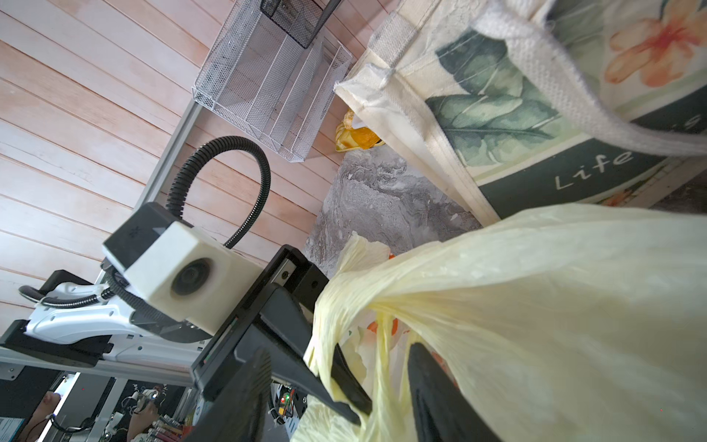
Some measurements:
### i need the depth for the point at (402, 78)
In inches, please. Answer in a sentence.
The range from the camera to the point at (402, 78) is 5.6in.

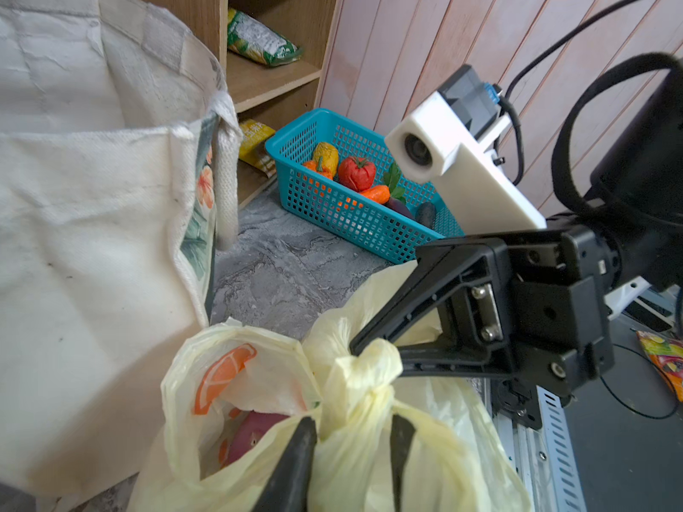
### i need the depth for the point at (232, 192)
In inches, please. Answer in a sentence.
The range from the camera to the point at (232, 192) is 8.3in.

